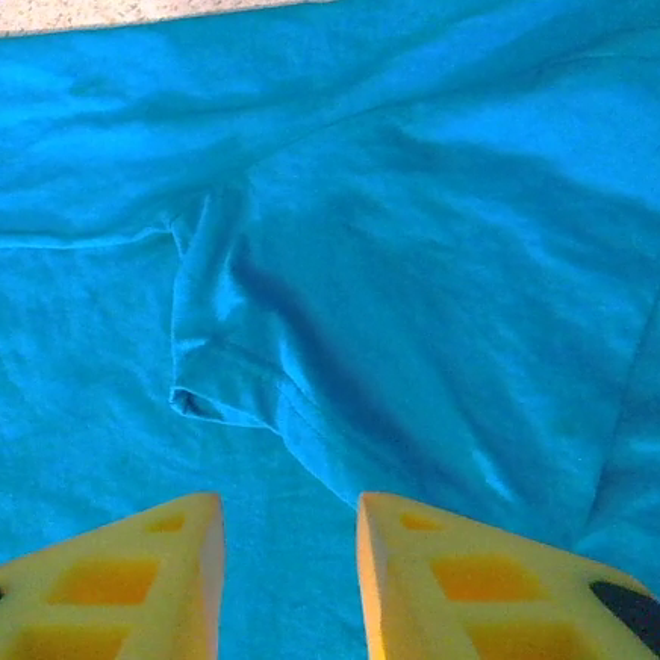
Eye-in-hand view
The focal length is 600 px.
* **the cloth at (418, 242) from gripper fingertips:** 0.146 meters
